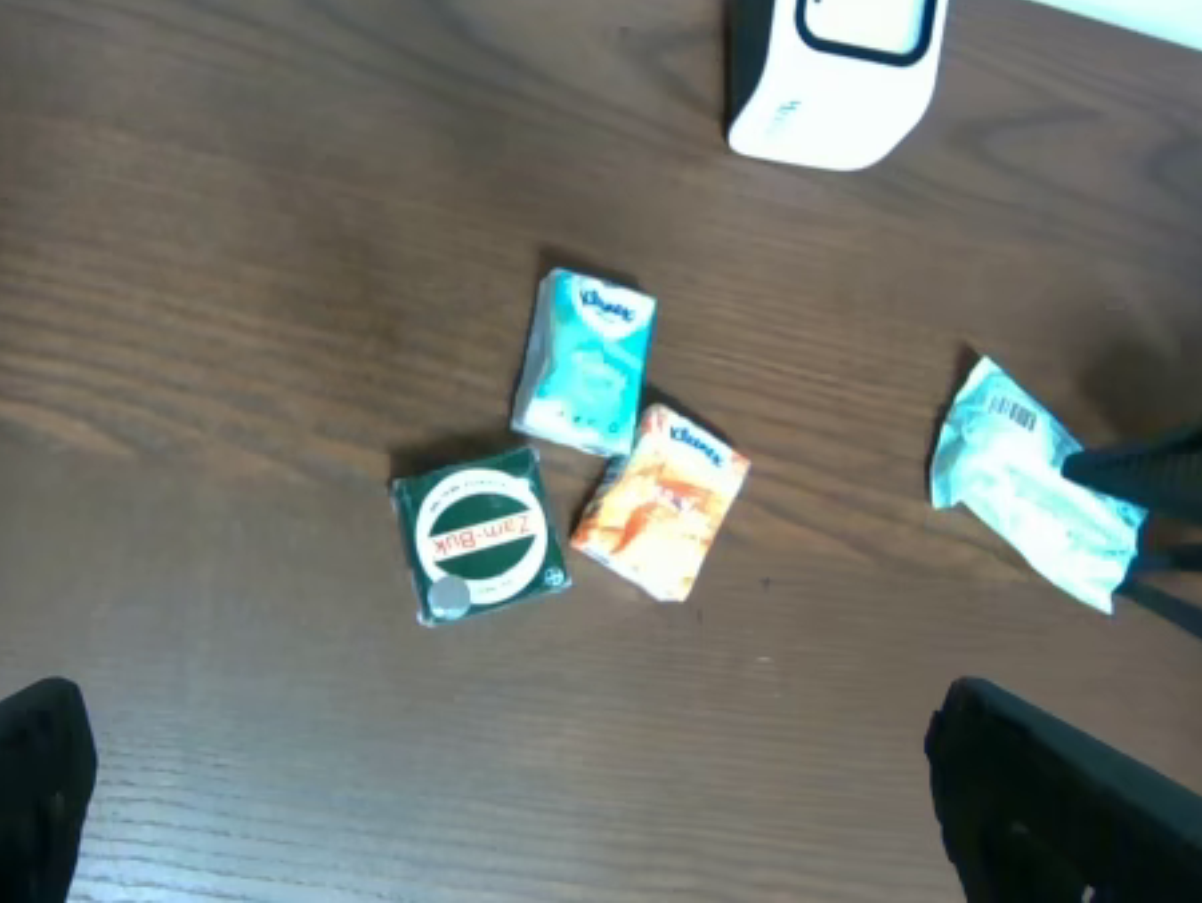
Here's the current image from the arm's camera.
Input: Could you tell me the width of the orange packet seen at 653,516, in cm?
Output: 5.3
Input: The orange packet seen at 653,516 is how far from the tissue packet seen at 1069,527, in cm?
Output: 22.3
